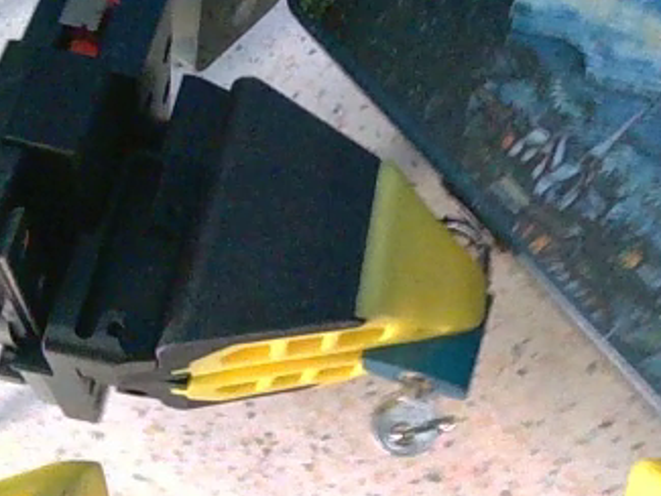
Q: the depth at the speckled table @ x=554, y=482? I need it in cm. Digits only.
A: 21.0
Q: Which is at a greater distance from the camera, the point at x=346, y=131 or the point at x=440, y=1?
A: point at x=346, y=131
Q: how far away is the point at x=1, y=192 from the camera in this shot
I need it in cm. Digits only.
A: 12.6
